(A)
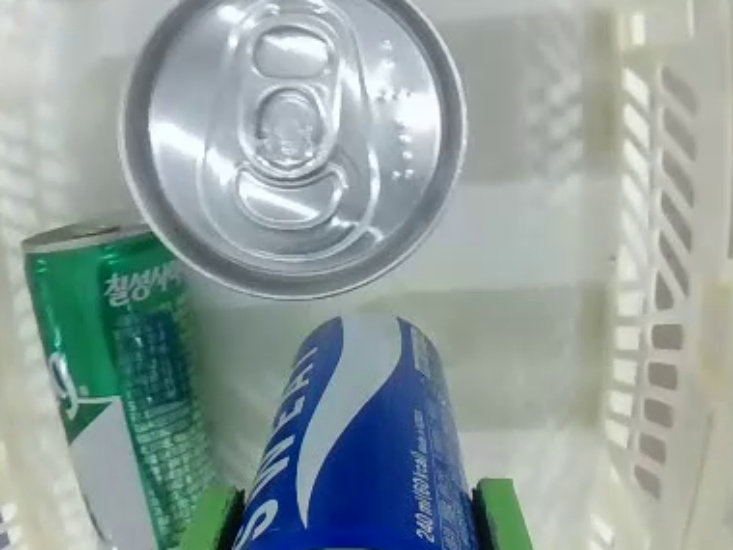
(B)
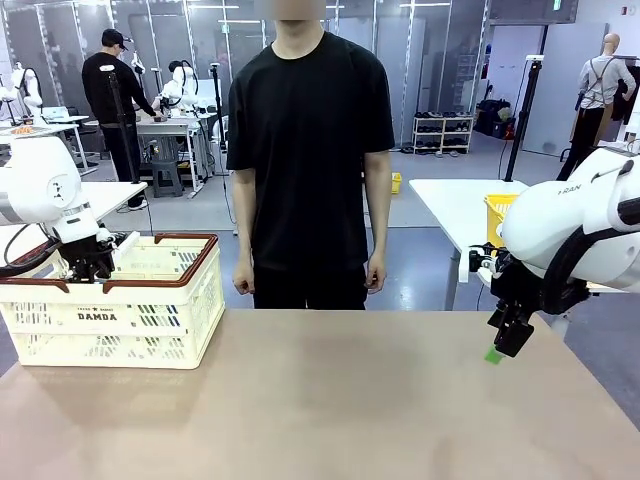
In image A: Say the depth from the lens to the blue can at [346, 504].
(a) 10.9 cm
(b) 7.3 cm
(a) 10.9 cm

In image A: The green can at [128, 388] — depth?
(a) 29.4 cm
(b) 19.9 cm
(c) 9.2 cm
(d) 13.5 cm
(b) 19.9 cm

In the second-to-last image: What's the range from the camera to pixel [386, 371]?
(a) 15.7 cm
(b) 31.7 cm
(a) 15.7 cm

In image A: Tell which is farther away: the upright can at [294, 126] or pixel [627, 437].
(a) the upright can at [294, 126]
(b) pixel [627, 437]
(b) pixel [627, 437]

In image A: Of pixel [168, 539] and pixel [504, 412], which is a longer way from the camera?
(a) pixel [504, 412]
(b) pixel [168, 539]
(a) pixel [504, 412]

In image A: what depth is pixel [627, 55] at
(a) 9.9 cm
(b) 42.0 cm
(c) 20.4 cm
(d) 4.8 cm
(c) 20.4 cm

